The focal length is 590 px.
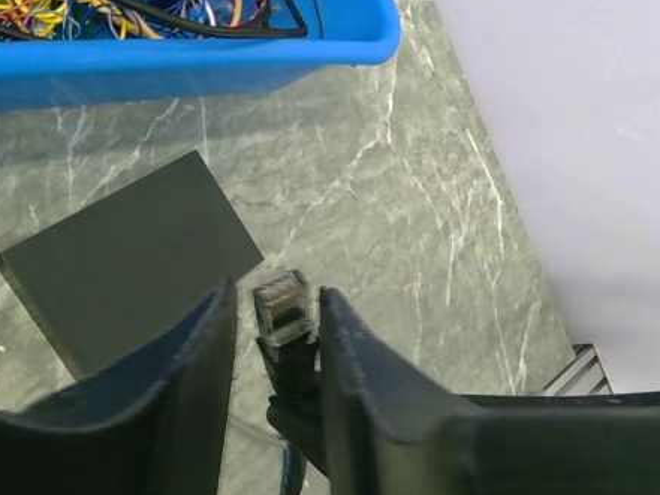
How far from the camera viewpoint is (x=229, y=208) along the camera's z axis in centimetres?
44.4

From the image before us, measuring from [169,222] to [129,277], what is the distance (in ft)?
0.165

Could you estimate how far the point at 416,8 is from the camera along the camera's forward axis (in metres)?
0.708

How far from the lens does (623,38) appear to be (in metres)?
0.622

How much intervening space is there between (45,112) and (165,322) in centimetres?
16.9

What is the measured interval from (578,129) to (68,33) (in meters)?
0.553

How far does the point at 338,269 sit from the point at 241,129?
15.2cm

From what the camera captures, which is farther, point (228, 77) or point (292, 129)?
point (292, 129)

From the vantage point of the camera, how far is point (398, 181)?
610 mm

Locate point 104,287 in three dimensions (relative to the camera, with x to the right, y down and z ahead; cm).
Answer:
(-14.5, 2.6, 37.0)

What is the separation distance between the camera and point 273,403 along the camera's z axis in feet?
0.537

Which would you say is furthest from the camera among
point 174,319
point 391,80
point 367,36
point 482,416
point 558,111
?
point 558,111

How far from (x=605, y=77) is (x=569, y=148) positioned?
8.9 centimetres

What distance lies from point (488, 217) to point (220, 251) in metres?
0.377

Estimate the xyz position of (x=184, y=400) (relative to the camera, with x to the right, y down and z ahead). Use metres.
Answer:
(-0.021, 0.022, 0.085)

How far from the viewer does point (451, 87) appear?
28.07 inches

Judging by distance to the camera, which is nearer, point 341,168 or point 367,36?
point 367,36

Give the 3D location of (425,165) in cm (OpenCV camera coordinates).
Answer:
(10.4, -9.0, 64.6)

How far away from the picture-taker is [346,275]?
536 mm

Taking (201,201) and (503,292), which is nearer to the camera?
(201,201)

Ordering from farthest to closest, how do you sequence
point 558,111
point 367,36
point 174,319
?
point 558,111 > point 367,36 > point 174,319

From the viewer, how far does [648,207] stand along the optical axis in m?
0.655

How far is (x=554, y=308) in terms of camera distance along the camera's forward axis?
73.7 cm
